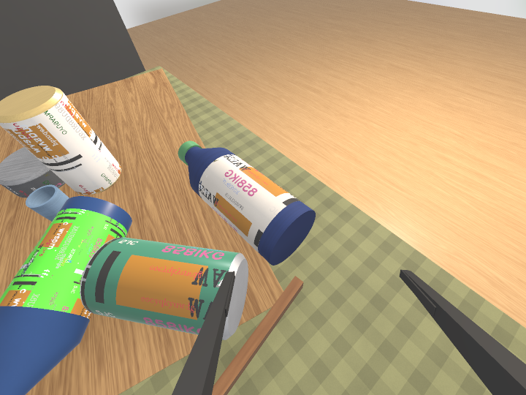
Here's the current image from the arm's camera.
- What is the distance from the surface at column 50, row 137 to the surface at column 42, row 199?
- 10 centimeters
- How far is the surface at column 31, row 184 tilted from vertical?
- 1°
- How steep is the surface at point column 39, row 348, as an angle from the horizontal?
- 64°
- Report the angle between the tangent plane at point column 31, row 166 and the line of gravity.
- 90°
